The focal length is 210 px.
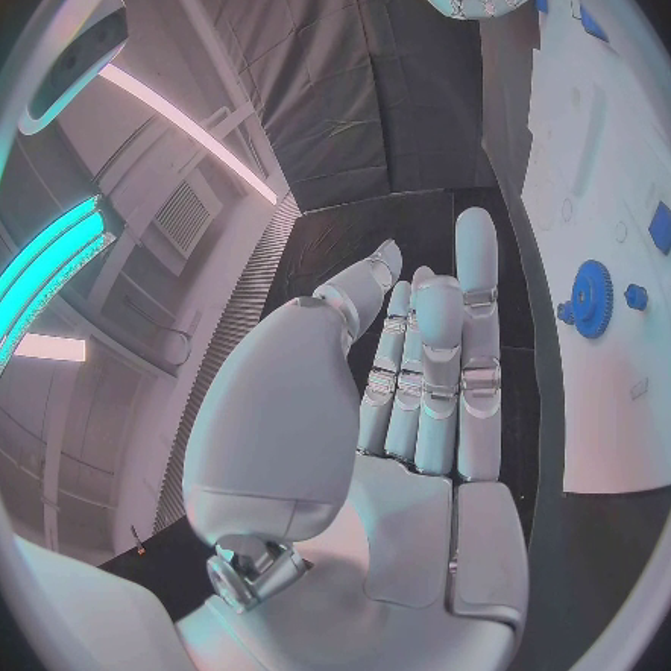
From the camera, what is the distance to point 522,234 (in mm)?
257

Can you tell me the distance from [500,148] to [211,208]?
238.7cm

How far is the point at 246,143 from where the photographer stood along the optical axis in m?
2.279

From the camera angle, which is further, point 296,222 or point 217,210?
point 217,210

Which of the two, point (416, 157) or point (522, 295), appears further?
point (416, 157)

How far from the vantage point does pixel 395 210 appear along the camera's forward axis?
1114 mm

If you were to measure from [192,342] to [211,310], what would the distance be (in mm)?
260

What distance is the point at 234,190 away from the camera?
215.7 centimetres

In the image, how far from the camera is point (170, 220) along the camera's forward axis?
1.457m

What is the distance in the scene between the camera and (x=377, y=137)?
967mm

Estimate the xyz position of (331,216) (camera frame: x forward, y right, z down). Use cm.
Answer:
(136.7, -3.1, -67.6)

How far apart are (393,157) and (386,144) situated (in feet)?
0.247

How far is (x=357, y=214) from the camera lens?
1249mm

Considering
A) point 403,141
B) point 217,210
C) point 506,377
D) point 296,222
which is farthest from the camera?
point 217,210

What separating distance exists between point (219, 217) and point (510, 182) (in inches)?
99.85

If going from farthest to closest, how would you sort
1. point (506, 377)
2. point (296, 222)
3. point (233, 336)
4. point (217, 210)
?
point (217, 210), point (296, 222), point (233, 336), point (506, 377)

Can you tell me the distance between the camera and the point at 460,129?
74.5 centimetres

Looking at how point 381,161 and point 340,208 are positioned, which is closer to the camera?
point 381,161

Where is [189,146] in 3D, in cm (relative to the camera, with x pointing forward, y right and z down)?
(126.2, -130.7, -132.5)

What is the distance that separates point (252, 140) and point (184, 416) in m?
2.934

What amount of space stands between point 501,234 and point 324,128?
1118 millimetres

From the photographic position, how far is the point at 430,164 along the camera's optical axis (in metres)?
0.961

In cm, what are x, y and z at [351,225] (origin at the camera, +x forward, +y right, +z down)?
(122.0, 9.7, -55.3)
